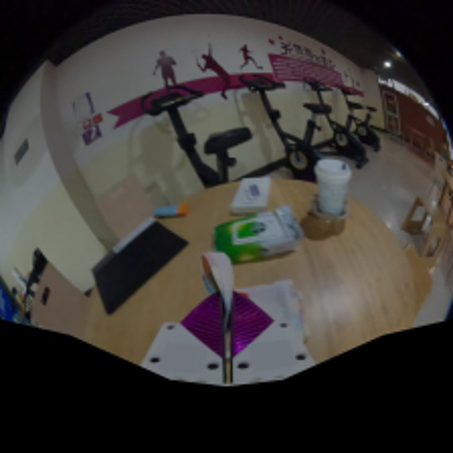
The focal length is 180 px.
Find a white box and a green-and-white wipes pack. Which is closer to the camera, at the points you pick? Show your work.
White box: pixel (253, 195), depth: about 57.0 cm
Green-and-white wipes pack: pixel (247, 237), depth: about 41.1 cm
Depths: 41.1 < 57.0
Closer to the camera: green-and-white wipes pack
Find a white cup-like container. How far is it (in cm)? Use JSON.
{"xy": [332, 187], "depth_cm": 34.6}
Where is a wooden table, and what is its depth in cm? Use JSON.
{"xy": [344, 284], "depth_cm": 28.7}
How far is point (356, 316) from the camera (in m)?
0.226
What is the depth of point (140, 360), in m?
0.252
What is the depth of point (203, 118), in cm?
175.7
